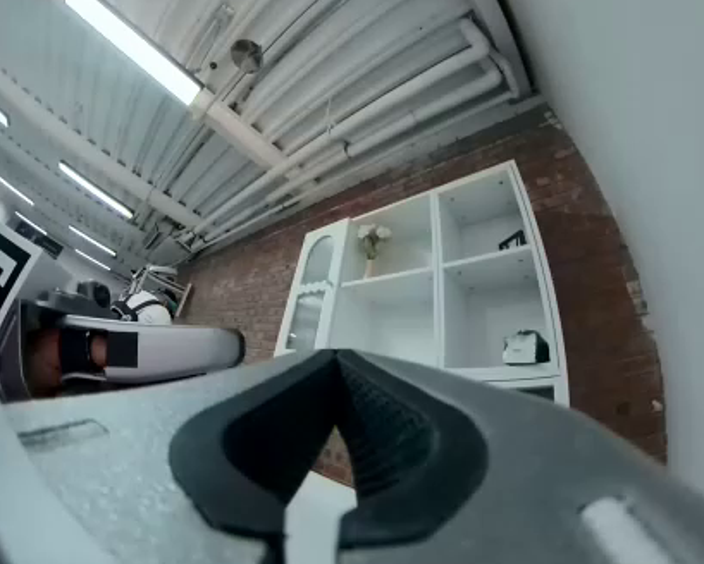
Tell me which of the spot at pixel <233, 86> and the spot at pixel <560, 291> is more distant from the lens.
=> the spot at pixel <233, 86>
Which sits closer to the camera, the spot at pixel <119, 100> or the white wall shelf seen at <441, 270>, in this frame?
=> the white wall shelf seen at <441, 270>
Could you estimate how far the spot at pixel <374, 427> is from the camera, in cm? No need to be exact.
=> 9 cm
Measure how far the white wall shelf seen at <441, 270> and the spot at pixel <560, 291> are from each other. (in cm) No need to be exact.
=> 46 cm
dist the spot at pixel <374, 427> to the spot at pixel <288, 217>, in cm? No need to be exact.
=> 254 cm
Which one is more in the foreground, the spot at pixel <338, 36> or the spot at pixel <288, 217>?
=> the spot at pixel <338, 36>
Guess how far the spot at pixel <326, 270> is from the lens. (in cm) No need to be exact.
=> 118 cm
